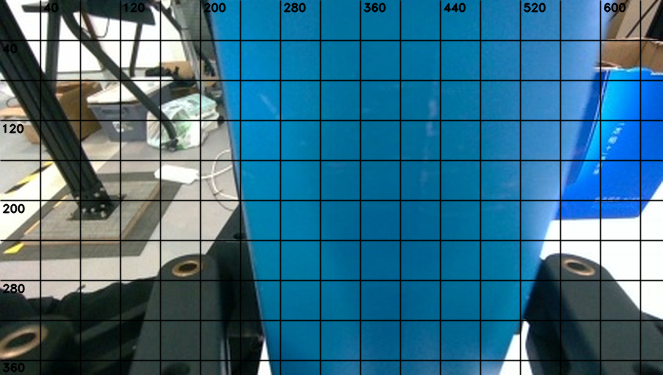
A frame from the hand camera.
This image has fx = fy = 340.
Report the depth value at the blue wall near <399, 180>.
47 mm
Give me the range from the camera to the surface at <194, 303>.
63 mm
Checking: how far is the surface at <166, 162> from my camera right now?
1946 mm
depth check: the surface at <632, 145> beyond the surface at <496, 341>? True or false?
true
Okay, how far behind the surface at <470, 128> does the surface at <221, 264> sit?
37 mm
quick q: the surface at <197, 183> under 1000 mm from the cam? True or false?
false
